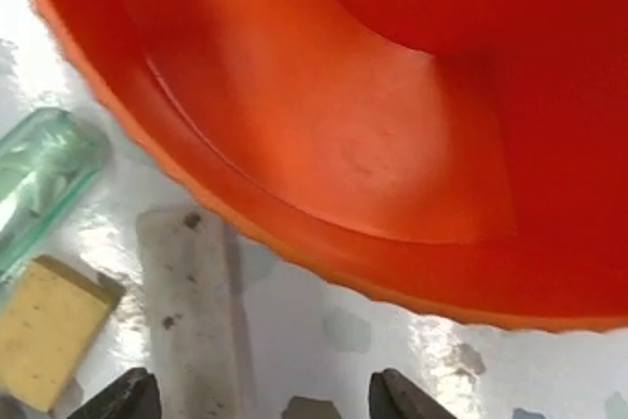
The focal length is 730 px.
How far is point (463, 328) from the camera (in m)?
0.186
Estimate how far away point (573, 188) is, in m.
0.118
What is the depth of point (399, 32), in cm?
14.0
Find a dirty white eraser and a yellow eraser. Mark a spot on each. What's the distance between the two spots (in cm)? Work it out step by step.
Dirty white eraser: at (182, 241), depth: about 17.2 cm
Yellow eraser: at (46, 326), depth: about 17.3 cm
Difference across the image: about 3.8 cm
Depth difference = 17.3 - 17.2 = 0.1 cm
Total distance = sqrt(difference across the image^2 + depth difference^2) = sqrt(3.8^2 + 0.1^2) = 3.8 cm
